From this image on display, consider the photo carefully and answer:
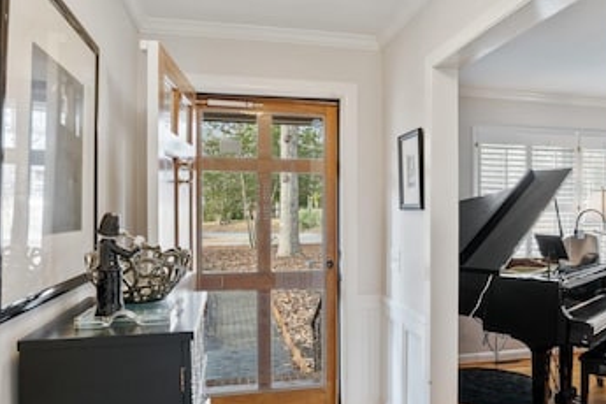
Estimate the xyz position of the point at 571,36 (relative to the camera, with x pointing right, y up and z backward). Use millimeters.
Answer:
(1735, 1071, -3076)

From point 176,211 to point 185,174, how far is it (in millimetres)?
286

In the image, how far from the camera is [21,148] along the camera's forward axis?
1411 mm

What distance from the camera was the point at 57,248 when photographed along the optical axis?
1.65 metres

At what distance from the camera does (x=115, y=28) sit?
8.61 feet

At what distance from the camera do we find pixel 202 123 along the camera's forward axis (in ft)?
11.4

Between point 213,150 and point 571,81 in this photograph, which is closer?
point 213,150

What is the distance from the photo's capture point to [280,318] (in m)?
3.53

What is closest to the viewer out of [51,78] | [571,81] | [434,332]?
[51,78]

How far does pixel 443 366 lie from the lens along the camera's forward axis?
2.53 meters

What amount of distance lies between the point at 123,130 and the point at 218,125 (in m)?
0.80

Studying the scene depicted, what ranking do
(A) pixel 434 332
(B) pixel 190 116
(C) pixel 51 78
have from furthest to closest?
(B) pixel 190 116 > (A) pixel 434 332 > (C) pixel 51 78

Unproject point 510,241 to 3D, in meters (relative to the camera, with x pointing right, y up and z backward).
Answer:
(1.44, -0.27, -3.36)

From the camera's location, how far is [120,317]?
1557mm

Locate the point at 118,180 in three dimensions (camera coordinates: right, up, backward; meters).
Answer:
(-0.85, 0.10, -2.59)

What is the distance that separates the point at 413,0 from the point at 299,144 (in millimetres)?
1244

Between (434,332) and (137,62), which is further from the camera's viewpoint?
(137,62)

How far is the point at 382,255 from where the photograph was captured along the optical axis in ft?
11.1

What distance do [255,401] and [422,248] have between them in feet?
5.46

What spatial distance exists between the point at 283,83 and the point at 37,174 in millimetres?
2036

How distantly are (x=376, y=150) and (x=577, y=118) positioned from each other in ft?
8.66

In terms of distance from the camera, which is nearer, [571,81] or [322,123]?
[322,123]

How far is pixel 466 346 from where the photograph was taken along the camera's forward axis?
15.3 feet
